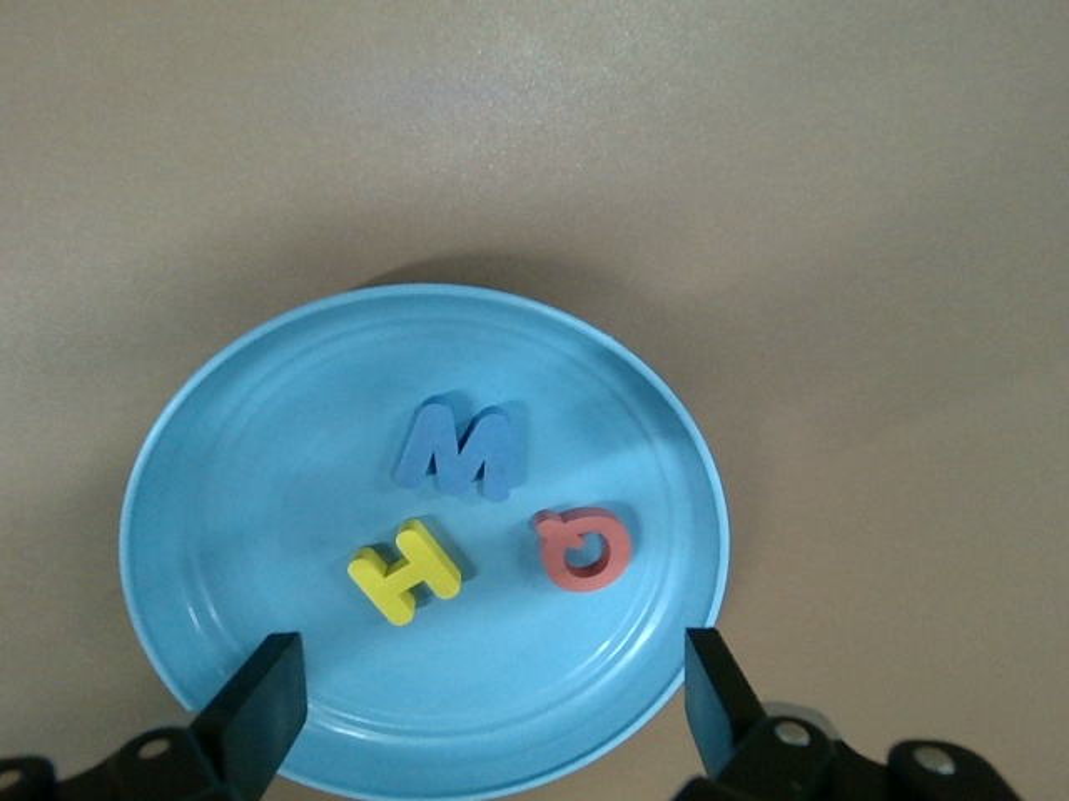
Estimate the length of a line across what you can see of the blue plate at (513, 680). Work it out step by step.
True size: about 19.4 cm
Edges: (121, 542), (727, 542)
Size in the image = 727 - 121 = 606 px
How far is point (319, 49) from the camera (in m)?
0.183
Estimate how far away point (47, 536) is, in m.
0.224
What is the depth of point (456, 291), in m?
0.182
